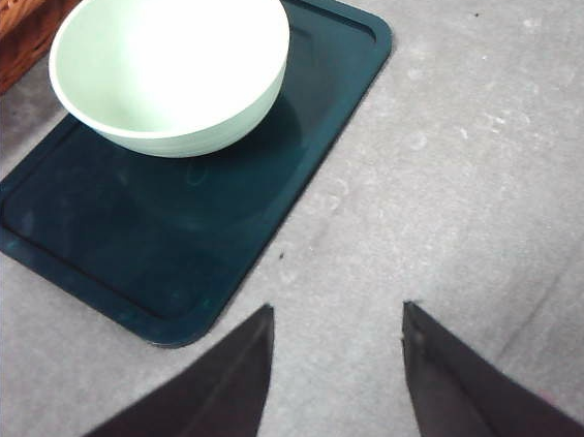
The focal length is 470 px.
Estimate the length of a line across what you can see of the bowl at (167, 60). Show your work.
True size ≈ 12.8 cm
Edge pixels: (50, 58), (285, 58)
Size in the image = 285 - 50 = 235 px
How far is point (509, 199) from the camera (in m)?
0.288
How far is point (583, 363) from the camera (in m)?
0.245
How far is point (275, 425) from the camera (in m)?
0.233
